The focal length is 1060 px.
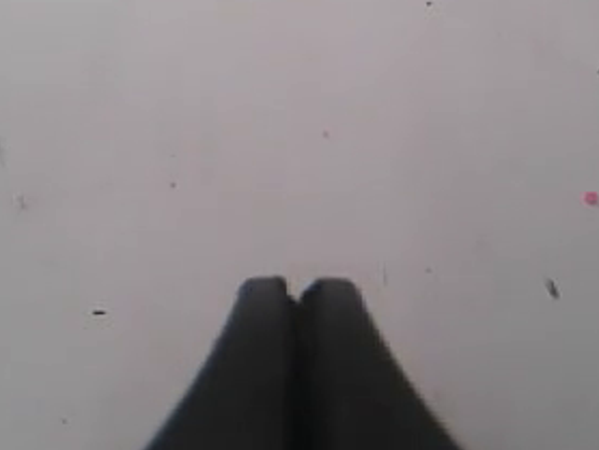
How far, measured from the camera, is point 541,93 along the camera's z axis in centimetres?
29.6

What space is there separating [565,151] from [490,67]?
0.03 m

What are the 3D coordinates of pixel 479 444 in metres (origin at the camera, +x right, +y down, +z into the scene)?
(0.038, 0.046, 0.236)

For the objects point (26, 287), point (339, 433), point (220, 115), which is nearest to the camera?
point (339, 433)

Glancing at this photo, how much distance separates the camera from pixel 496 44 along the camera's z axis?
305 mm

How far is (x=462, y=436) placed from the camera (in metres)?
0.24

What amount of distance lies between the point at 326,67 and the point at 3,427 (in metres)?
0.13

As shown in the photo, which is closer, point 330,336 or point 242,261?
point 330,336

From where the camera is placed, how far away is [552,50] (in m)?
0.31

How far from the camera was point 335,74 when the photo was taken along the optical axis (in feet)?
0.96

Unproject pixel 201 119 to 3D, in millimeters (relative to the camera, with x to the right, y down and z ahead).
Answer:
(-26, -27, 276)

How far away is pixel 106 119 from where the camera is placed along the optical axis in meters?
0.27

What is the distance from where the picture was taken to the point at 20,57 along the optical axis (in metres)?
0.28

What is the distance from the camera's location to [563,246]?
10.53 inches

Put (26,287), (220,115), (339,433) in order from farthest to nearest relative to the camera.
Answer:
(220,115)
(26,287)
(339,433)

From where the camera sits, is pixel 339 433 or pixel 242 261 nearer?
pixel 339 433

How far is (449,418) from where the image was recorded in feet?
0.78

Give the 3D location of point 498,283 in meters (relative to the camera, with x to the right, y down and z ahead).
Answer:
(0.048, 0.014, 0.259)

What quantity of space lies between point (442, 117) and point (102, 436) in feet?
0.40

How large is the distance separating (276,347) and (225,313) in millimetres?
147

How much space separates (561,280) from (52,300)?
120 mm

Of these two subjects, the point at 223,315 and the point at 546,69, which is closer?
the point at 223,315

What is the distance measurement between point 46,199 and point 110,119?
2.9cm
